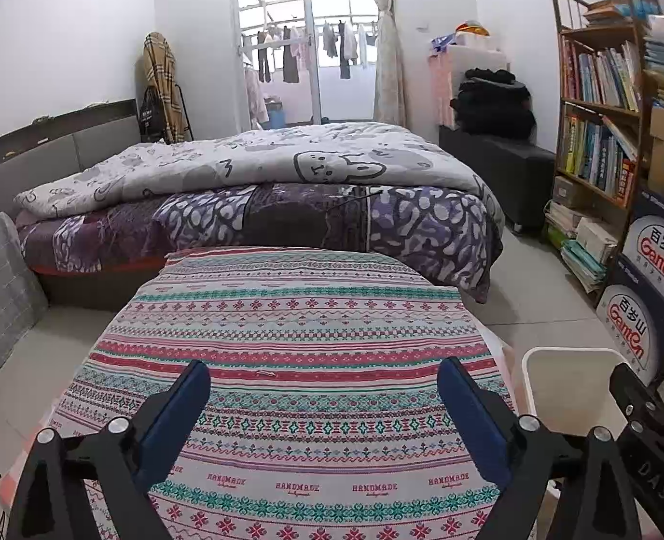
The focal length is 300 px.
Q1. The tablecloth near (292, 348) closer than the surface at (413, 425)?
A1. No.

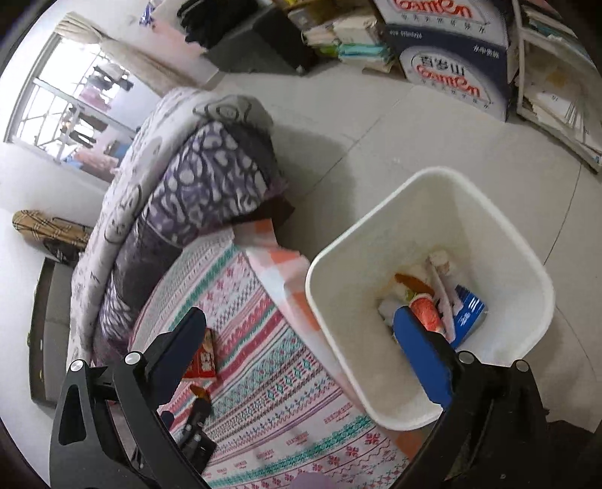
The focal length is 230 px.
Q2. The wrapper near (203, 357) closer than the white trash bin near (376, 384)?
A2. No.

